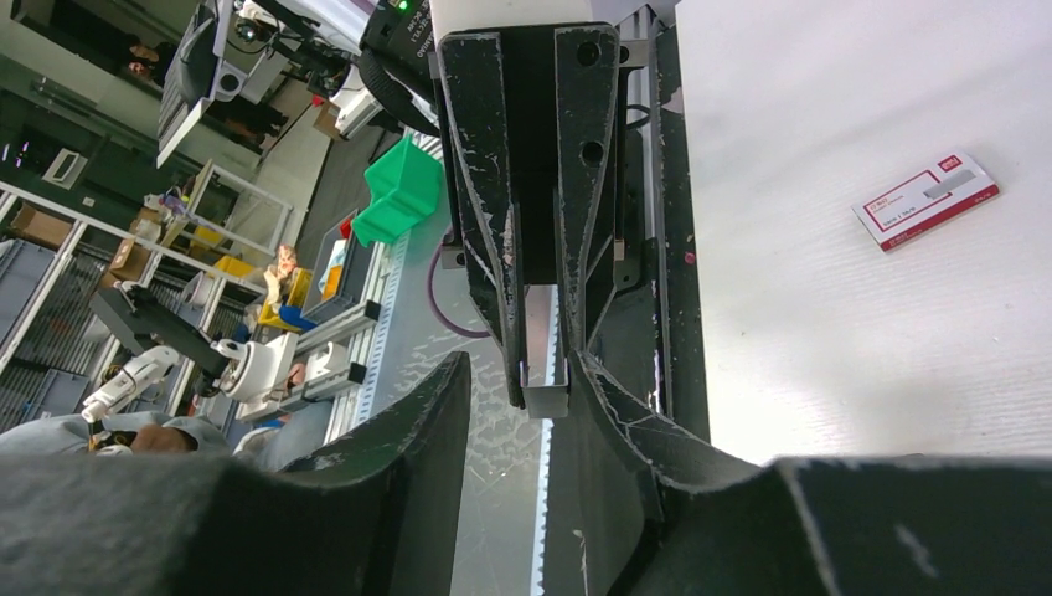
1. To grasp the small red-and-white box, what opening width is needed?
1.4 inches
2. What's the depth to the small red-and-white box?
13.5 inches
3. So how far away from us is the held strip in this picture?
6.3 inches
